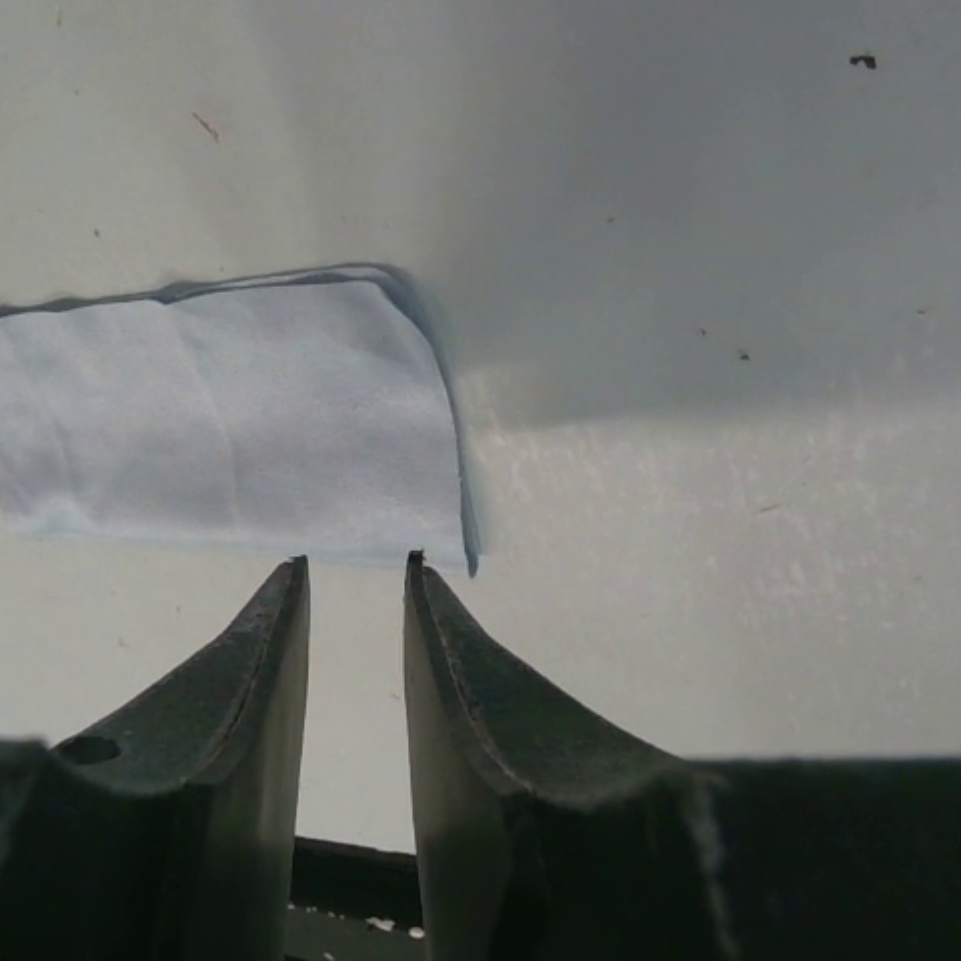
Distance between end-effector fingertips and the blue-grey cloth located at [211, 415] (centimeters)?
6.3 centimeters in a straight line.
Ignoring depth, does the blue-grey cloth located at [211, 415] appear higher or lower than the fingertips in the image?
The blue-grey cloth located at [211, 415] is higher in the image.
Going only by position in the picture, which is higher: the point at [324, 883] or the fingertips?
The fingertips are higher in the picture.
